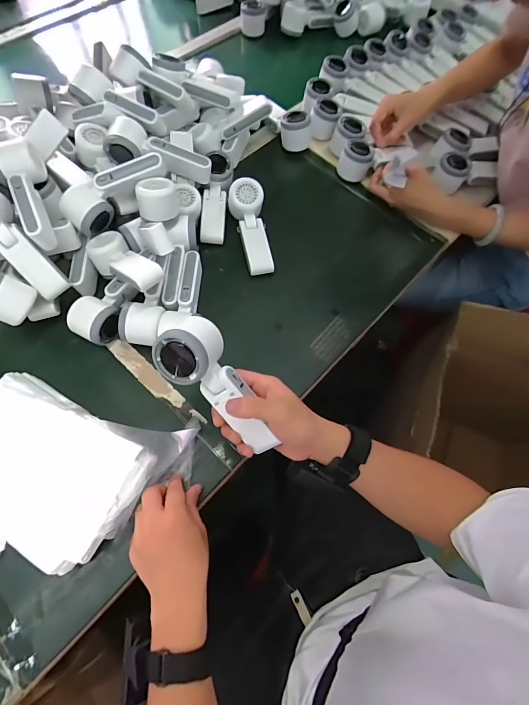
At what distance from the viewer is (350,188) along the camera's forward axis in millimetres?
704

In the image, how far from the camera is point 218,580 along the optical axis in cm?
91.2

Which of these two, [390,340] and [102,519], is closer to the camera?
[102,519]

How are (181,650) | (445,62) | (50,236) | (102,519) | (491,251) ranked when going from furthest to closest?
1. (445,62)
2. (491,251)
3. (50,236)
4. (102,519)
5. (181,650)

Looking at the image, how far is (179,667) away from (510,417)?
43.75 inches

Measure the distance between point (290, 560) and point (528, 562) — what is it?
1.306ft

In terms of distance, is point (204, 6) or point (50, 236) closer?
point (50, 236)

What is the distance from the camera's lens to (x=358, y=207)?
0.75 meters

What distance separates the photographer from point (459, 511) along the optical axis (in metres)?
0.39

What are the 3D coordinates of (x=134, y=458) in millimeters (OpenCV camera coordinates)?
(-157, 128, 434)

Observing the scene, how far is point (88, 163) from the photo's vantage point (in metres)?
0.60

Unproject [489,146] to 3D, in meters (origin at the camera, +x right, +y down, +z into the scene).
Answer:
(0.419, -0.384, 0.672)

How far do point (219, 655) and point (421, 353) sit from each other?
857 millimetres

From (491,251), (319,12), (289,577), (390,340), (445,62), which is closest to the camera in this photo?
(289,577)

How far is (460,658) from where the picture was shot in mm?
269

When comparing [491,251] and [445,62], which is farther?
[445,62]

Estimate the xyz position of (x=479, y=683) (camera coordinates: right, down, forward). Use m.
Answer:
(0.146, 0.225, 0.245)

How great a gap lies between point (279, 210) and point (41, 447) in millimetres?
697

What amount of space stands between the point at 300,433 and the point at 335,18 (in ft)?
3.35

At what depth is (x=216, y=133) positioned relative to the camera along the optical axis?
0.65 m

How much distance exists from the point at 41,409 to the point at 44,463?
6.7cm

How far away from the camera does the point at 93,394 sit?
0.51m

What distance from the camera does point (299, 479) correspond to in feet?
1.40
